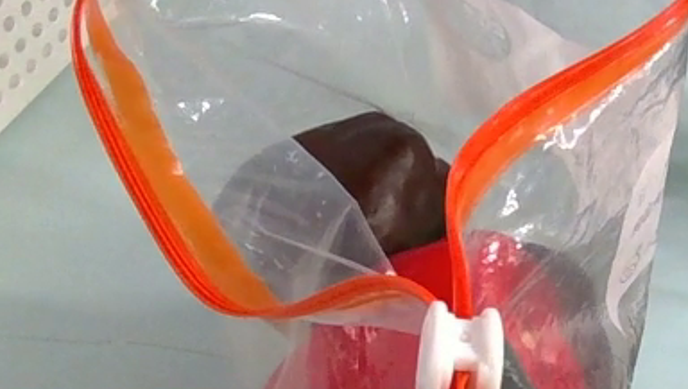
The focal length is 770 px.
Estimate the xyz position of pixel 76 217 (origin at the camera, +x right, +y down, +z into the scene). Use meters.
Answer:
(-0.144, 0.014, 0.461)

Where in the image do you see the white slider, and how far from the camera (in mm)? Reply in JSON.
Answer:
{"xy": [463, 363], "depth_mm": 99}

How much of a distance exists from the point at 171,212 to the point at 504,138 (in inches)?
2.74

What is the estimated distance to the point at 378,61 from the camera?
0.254 metres

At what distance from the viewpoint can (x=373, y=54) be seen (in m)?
0.253

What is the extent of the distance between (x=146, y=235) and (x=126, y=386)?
9.0 centimetres

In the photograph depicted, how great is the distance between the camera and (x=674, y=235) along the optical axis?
16.39 inches

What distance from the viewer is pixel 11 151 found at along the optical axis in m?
0.497

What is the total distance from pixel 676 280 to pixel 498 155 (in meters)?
0.294

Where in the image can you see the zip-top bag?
[567,63]

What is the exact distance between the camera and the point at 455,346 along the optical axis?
0.326 ft

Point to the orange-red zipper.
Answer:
(154, 185)

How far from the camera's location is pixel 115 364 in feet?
1.310

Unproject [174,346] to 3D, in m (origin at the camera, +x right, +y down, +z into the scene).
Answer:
(-0.082, 0.077, 0.402)

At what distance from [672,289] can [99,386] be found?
0.973 ft

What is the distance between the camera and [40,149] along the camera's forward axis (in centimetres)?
49.5

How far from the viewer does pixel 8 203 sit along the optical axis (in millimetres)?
472
